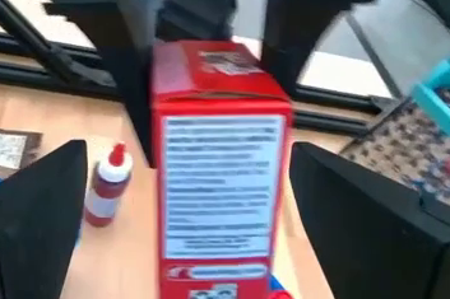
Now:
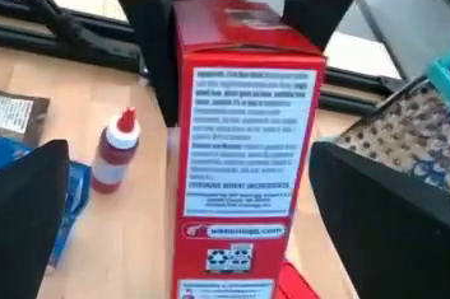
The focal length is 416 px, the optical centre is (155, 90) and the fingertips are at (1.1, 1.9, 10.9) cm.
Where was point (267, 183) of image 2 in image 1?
[244, 224]
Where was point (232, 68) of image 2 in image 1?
[202, 115]
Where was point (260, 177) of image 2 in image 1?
[237, 218]
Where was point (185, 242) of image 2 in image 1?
[169, 284]
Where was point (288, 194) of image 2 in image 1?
[266, 233]
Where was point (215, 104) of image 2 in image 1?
[188, 150]
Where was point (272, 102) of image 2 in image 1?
[242, 146]
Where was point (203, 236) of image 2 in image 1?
[185, 277]
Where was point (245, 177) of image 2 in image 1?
[222, 219]
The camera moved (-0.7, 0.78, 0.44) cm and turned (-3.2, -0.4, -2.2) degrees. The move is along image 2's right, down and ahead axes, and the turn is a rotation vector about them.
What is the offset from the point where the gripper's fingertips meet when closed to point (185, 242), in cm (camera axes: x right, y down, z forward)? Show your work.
In image 1: (169, 284)
Lens distortion: small
Corrected for the turn = (169, 284) rotated by (3.2, 0.4, 2.2) degrees = (165, 257)
Disparity in x = 165 - 185 = -20 px
Pixels from centre = 165 - 155 = 10 px
Depth = (focal length * move right - pixels from centre * move ahead) / disparity = (416 * (-0.7) - 10 * 0.44) / (-20) = (-291.2 - 4.4) / (-20) = -295.6 / (-20) = 14.8 cm
Right of the camera = (x - centre x) * depth / focal length = (185 - 155) * 14.8 / 416 = 1.1 cm
Down from the camera = (y - centre y) * depth / focal length = (242 - 90) * 14.8 / 416 = 5.4 cm
From the fingertips = (right, down, depth) - fingertips = (1.1, 5.4, 14.8) - (1.1, 1.9, 10.9) = (0.0, 3.5, 3.9) cm
Between the fingers? no
